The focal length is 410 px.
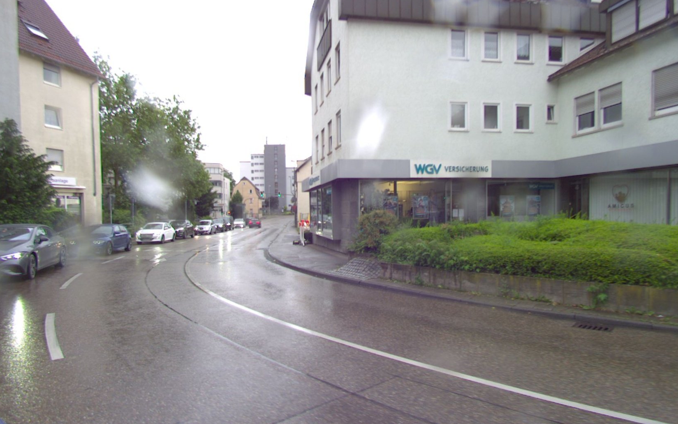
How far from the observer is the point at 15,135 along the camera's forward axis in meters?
17.9

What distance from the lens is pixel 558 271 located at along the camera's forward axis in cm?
765

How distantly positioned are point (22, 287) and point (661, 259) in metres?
13.1

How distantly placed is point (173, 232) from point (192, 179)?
38.3ft

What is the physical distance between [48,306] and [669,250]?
10.8 metres

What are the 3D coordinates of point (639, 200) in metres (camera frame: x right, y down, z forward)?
(10.07, -0.38, 14.31)

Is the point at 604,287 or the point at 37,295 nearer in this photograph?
the point at 604,287

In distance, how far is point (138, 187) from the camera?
35.9 metres

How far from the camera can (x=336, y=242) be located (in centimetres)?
1800

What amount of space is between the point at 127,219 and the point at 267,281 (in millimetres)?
25292

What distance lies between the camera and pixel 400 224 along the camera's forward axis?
11916mm

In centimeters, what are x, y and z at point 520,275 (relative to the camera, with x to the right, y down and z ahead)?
(350, 120, 811)

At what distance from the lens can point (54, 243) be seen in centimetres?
1273

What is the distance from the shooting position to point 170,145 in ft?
130

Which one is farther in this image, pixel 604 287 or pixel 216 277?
pixel 216 277

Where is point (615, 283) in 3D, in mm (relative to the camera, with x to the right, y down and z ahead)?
(4563, 1150, 7002)

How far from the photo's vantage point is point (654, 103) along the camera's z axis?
45.0ft

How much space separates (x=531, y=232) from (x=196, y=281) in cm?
838

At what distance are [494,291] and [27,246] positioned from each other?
12.3m

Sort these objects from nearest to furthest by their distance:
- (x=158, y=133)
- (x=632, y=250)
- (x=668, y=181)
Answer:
(x=632, y=250) < (x=668, y=181) < (x=158, y=133)

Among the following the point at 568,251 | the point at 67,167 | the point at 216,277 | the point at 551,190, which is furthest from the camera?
the point at 67,167

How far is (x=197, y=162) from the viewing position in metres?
43.2

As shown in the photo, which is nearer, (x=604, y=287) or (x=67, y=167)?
(x=604, y=287)
